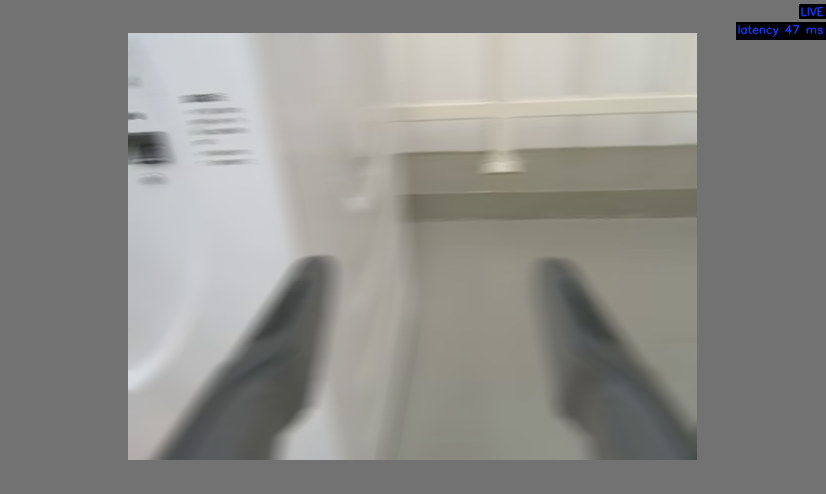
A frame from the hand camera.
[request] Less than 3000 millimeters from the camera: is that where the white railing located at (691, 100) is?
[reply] Yes.
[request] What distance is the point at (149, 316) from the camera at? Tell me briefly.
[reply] 421 millimeters.
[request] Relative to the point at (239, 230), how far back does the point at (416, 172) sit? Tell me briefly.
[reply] Around 832 millimeters deeper.
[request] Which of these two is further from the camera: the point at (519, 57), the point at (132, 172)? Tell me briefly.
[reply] The point at (519, 57), by depth.
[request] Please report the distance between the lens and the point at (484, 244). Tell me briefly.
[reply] 1030 millimeters or so.
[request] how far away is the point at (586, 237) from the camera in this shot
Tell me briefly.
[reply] About 1023 millimeters.
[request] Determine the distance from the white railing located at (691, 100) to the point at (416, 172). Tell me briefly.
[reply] Best guess: 607 millimeters.
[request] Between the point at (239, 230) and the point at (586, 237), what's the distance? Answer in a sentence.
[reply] That's roughly 821 millimeters.
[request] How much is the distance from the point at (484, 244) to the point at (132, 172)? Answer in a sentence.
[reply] It comes to 758 millimeters.
